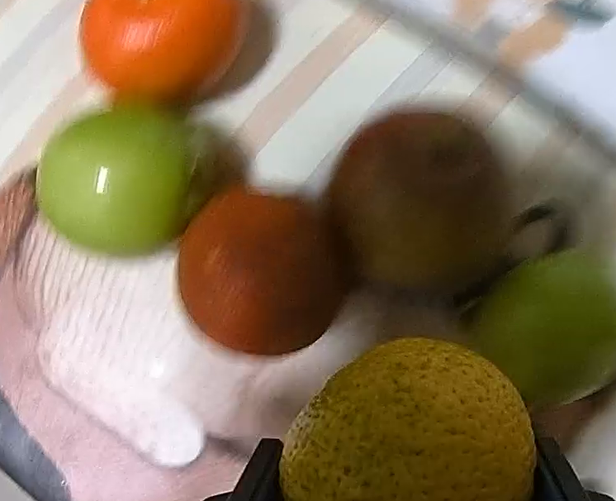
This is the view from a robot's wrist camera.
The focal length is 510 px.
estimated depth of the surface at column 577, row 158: 20 cm
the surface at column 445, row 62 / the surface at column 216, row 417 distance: 17 cm
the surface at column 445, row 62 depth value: 20 cm
